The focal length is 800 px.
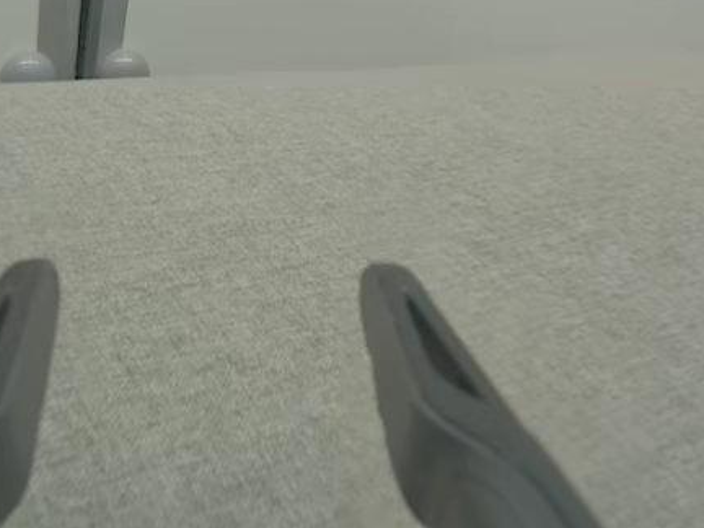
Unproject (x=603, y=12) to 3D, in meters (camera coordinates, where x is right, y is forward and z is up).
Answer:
(0.242, 0.810, 0.246)

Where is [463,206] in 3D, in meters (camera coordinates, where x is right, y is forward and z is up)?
(0.031, 0.236, 0.017)

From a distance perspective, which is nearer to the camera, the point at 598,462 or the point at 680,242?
the point at 598,462

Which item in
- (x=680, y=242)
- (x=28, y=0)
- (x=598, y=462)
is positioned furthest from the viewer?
(x=28, y=0)

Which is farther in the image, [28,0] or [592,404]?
[28,0]

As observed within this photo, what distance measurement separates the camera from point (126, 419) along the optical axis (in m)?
0.143

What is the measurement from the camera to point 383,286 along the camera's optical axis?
0.102 metres

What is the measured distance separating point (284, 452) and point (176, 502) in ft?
0.075

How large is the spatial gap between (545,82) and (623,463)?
20.6cm

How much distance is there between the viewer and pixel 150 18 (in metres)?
0.561

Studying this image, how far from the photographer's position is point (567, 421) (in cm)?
17.4

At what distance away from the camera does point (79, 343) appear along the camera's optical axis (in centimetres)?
15.5

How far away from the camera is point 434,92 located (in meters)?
0.303

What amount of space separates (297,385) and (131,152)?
0.098 metres

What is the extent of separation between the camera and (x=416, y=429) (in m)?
0.087

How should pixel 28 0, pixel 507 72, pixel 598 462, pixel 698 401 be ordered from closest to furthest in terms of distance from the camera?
pixel 598 462 < pixel 698 401 < pixel 507 72 < pixel 28 0

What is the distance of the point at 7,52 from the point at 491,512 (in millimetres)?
525

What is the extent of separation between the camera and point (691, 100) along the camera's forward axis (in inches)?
14.08

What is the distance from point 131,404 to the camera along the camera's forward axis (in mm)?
146

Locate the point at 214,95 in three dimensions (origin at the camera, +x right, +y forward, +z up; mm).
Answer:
(-46, 264, 57)

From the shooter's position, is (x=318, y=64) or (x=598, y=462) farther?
(x=318, y=64)

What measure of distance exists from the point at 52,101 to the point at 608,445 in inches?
7.21

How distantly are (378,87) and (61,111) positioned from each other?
11.9 centimetres
